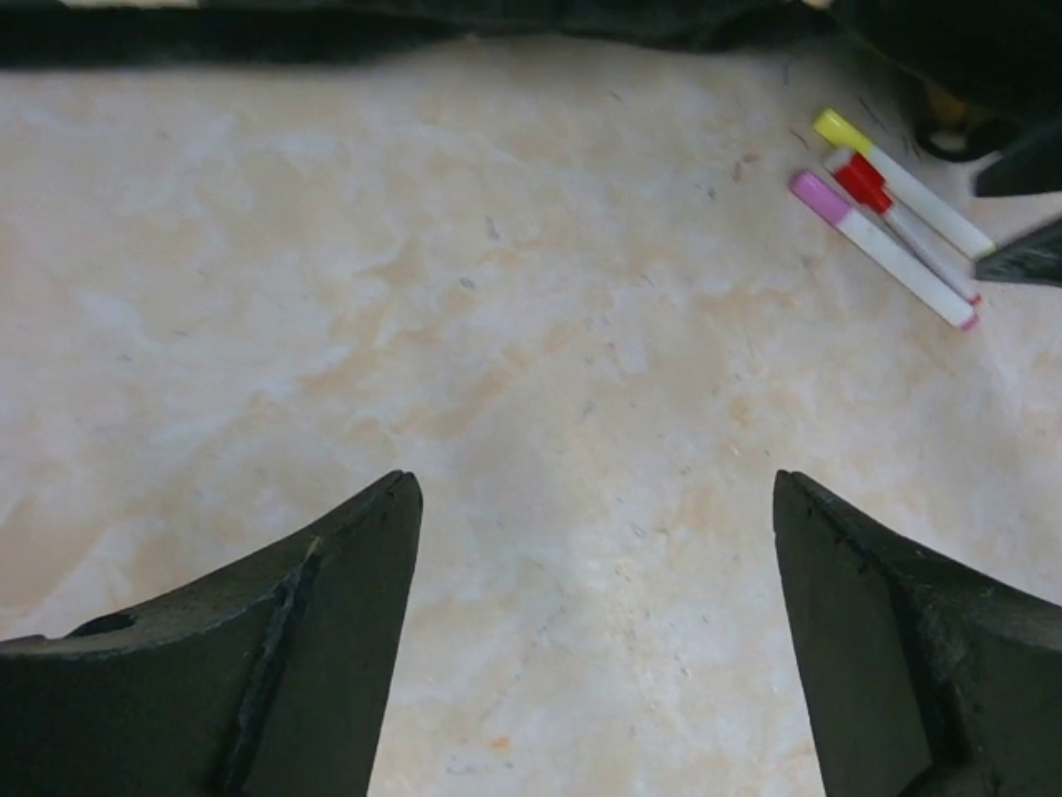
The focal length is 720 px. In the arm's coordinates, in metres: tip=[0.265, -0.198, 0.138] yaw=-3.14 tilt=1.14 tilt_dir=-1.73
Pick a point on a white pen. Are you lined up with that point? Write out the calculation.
White pen: at (815, 195)
Spot straight below the gripper: (480, 529)
Gap right in the picture ~ 0.153 m
Gap up in the picture ~ 0.161 m
Picture right, in the arm's axes = (cos(yaw), sin(yaw)) = (cos(-3.14), sin(-3.14)) = (-1.000, -0.002)
Picture up, in the arm's axes = (-sin(yaw), cos(yaw)) = (0.002, -1.000)
Move = gap right * picture right + gap up * picture up = 0.153 * (-1.000, -0.002) + 0.161 * (0.002, -1.000) = (-0.153, -0.161) m
Target = tip + move = (0.265, -0.198) + (-0.153, -0.161) = (0.112, -0.359) m
Length of the move = sqrt((-0.153)**2 + (-0.161)**2) = 0.222 m
Lined up (within 0.02 m)? 0.222 >= 0.02, so no
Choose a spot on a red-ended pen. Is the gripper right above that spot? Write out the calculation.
Red-ended pen: at (850, 166)
Spot straight below the gripper: (480, 529)
Gap right in the picture ~ 0.171 m
Gap up in the picture ~ 0.178 m
Picture right, in the arm's axes = (cos(yaw), sin(yaw)) = (cos(-3.14), sin(-3.14)) = (-1.000, -0.002)
Picture up, in the arm's axes = (-sin(yaw), cos(yaw)) = (0.002, -1.000)
Move = gap right * picture right + gap up * picture up = 0.171 * (-1.000, -0.002) + 0.178 * (0.002, -1.000) = (-0.171, -0.178) m
Target = tip + move = (0.265, -0.198) + (-0.171, -0.178) = (0.094, -0.376) m
Length of the move = sqrt((-0.171)**2 + (-0.178)**2) = 0.247 m
Lined up (within 0.02 m)? 0.247 >= 0.02, so no
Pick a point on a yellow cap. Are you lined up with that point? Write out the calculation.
Yellow cap: at (830, 125)
Spot straight below the gripper: (480, 529)
Gap right in the picture ~ 0.163 m
Gap up in the picture ~ 0.200 m
Picture right, in the arm's axes = (cos(yaw), sin(yaw)) = (cos(-3.14), sin(-3.14)) = (-1.000, -0.002)
Picture up, in the arm's axes = (-sin(yaw), cos(yaw)) = (0.002, -1.000)
Move = gap right * picture right + gap up * picture up = 0.163 * (-1.000, -0.002) + 0.200 * (0.002, -1.000) = (-0.163, -0.200) m
Target = tip + move = (0.265, -0.198) + (-0.163, -0.200) = (0.102, -0.398) m
Length of the move = sqrt((-0.163)**2 + (-0.200)**2) = 0.258 m
Lined up (within 0.02 m)? 0.258 >= 0.02, so no
